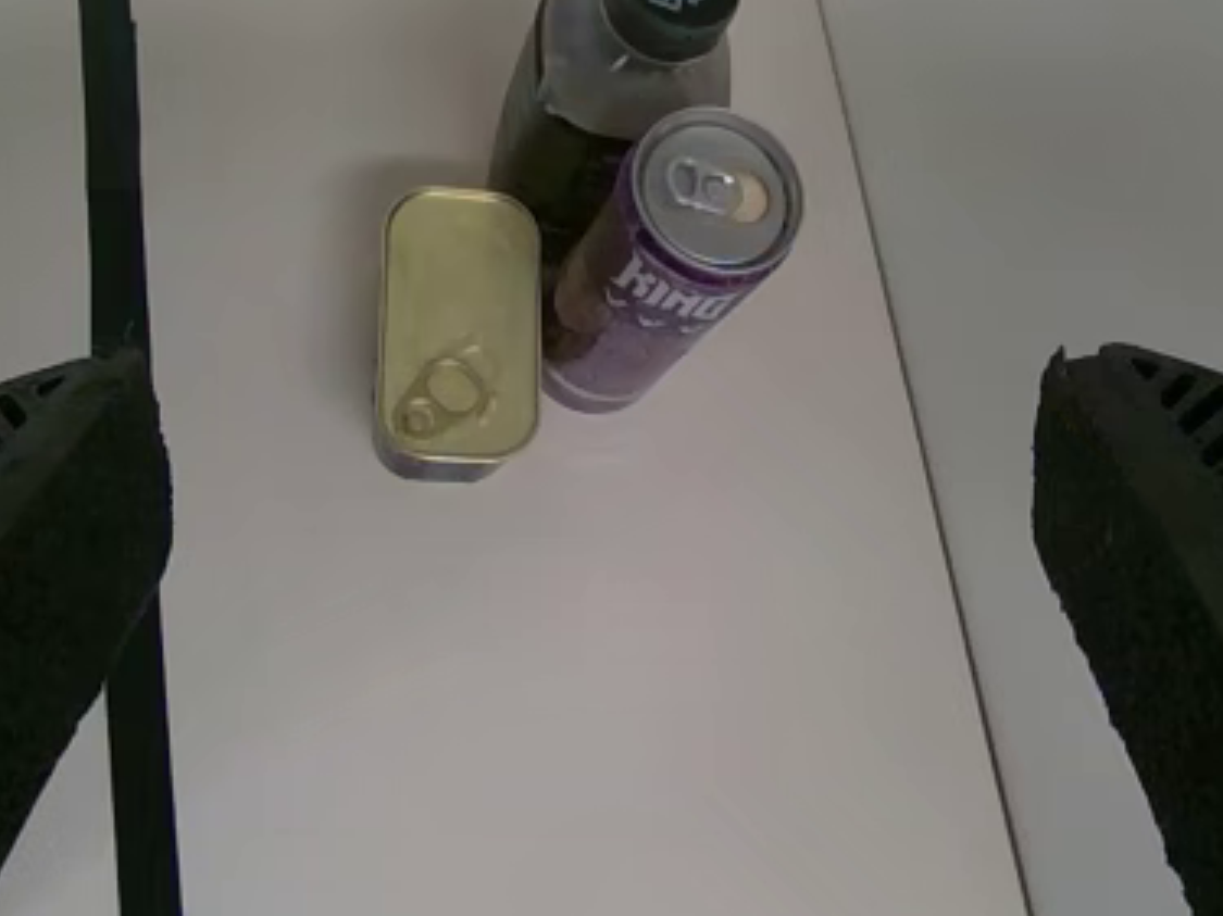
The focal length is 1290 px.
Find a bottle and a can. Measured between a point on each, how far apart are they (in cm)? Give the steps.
Bottle: pixel (621, 53), depth ≈ 40.2 cm
Can: pixel (696, 226), depth ≈ 37.5 cm
Offset across the image ≈ 6.0 cm
Depth offset = 40.2 - 37.5 = 2.7 cm
Distance = √(offset across the image² + depth offset²) = √(6.0² + 2.7²) = 6.6 cm
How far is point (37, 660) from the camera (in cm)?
8.5
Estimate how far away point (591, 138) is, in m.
0.419
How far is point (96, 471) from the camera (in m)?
0.096
